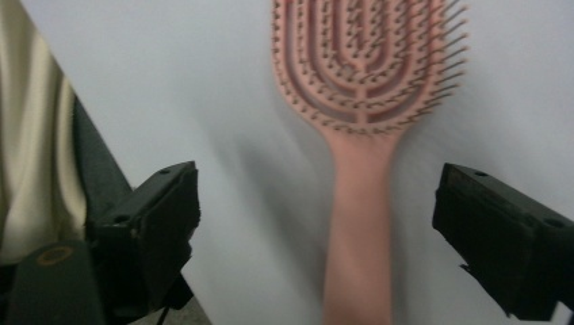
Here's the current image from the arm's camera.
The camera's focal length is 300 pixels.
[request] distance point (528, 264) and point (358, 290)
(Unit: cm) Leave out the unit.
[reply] 6.7
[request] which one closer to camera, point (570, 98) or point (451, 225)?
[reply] point (451, 225)
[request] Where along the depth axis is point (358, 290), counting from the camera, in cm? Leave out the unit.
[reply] 11.7
